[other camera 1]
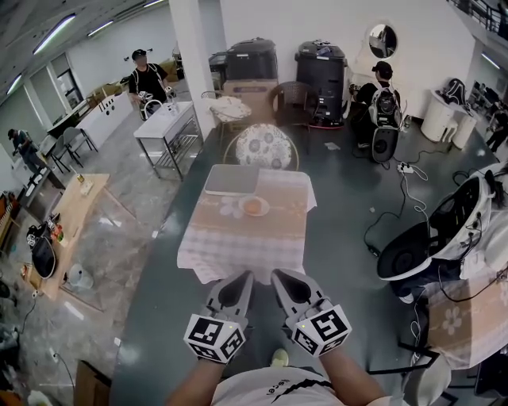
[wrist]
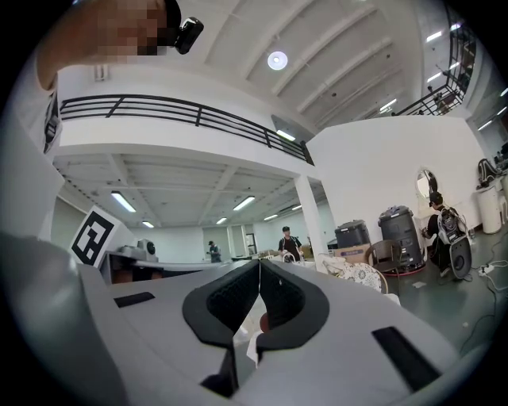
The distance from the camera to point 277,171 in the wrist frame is 218 cm.
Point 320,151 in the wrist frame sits 291 cm from the camera.
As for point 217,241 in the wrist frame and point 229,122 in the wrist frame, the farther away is point 217,241 in the wrist frame.
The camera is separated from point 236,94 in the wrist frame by 267 cm.
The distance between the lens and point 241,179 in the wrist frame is 271 cm.
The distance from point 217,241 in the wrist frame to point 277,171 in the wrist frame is 498 cm.
